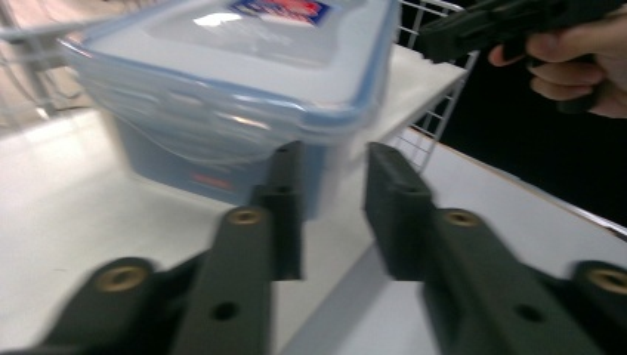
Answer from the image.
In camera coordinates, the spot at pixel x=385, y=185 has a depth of 90mm.
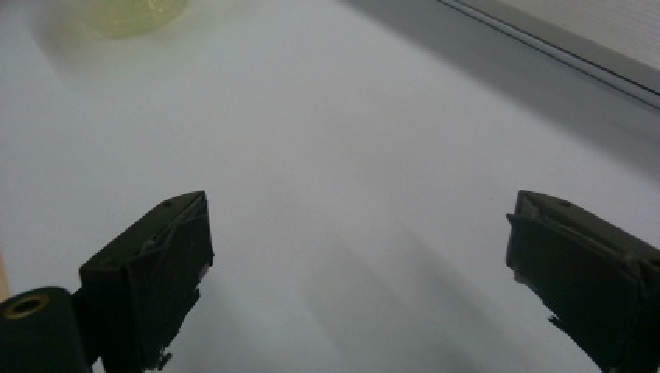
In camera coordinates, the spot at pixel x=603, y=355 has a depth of 66mm.
